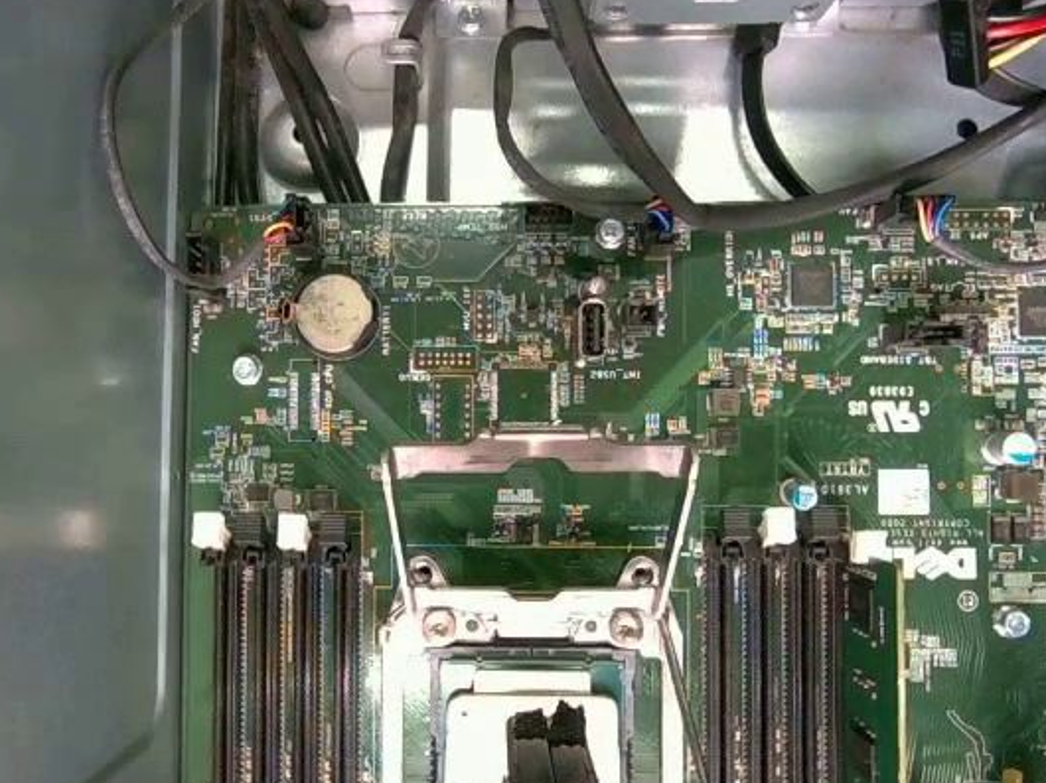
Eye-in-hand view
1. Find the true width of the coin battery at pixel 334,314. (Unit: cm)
Looks like 2.3 centimetres.
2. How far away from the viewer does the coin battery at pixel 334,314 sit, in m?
0.198 metres or so.
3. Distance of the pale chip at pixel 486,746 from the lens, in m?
The pale chip at pixel 486,746 sits about 0.187 metres away.
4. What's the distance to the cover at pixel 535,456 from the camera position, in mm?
Roughly 197 millimetres from the viewpoint.
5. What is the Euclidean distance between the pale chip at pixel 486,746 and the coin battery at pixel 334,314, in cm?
About 11.2 centimetres apart.
